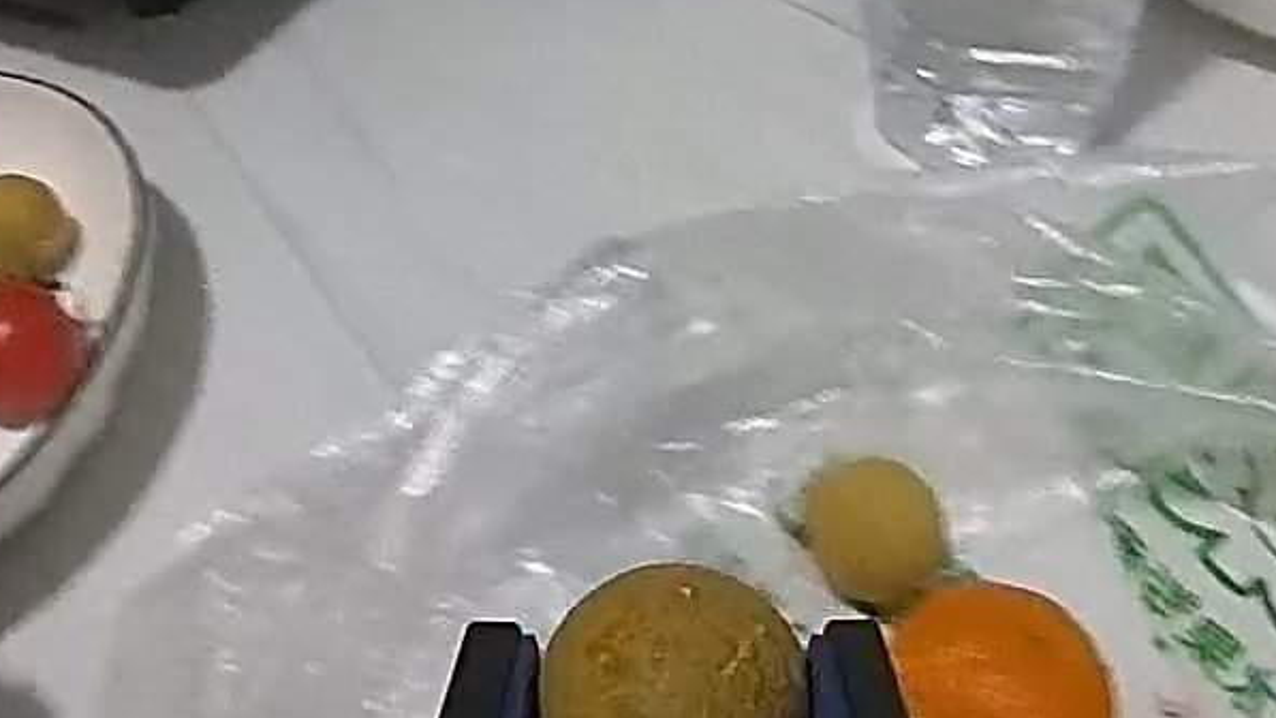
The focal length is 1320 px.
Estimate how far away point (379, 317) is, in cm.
28.8
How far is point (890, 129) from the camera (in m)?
0.33
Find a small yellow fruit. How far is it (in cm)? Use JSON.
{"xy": [16, 231], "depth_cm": 27.4}
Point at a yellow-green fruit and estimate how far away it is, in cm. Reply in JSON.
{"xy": [667, 665], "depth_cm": 10.9}
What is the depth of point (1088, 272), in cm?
25.0
